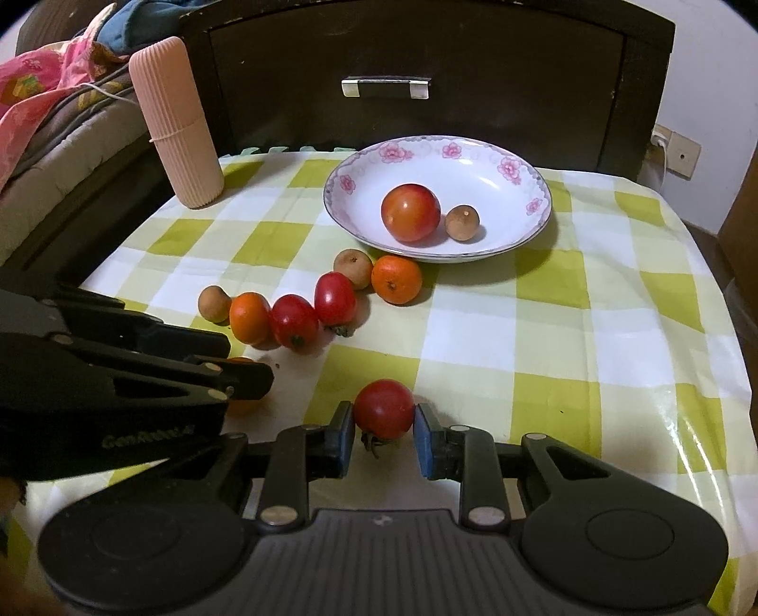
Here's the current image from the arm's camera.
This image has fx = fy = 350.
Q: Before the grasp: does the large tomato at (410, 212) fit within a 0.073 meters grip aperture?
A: yep
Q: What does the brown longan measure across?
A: 0.027 meters
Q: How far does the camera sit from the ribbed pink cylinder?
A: 0.252 meters
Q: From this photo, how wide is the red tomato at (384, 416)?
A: 0.026 meters
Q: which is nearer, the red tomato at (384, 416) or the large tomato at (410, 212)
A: the red tomato
